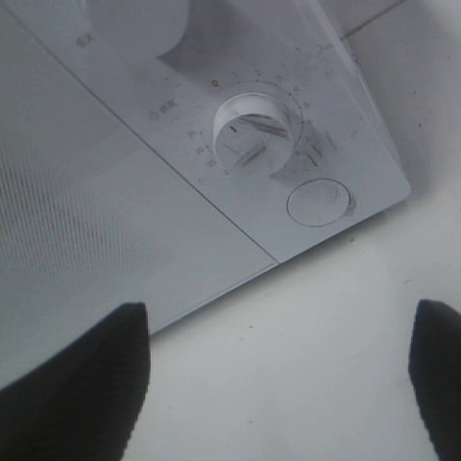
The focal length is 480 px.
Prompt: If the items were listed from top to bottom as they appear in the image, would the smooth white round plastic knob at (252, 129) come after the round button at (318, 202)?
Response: No

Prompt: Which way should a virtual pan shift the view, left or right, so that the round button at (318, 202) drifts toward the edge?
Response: Left

